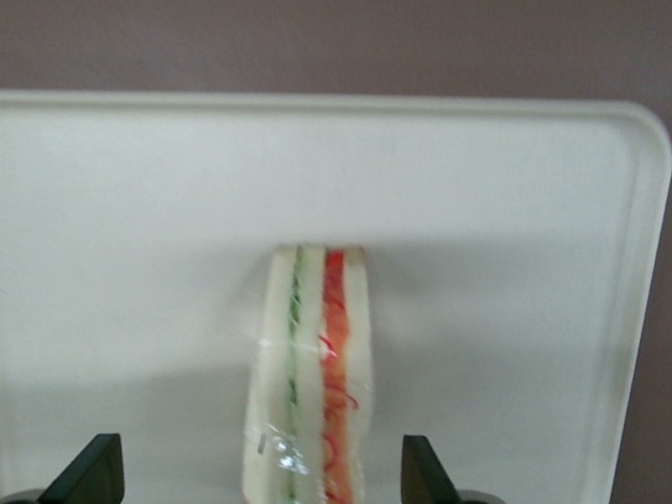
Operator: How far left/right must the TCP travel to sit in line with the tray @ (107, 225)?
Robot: left by 9 centimetres
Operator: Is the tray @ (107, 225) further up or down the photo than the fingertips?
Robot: up
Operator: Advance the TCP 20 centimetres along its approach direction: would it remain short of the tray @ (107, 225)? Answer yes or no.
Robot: no
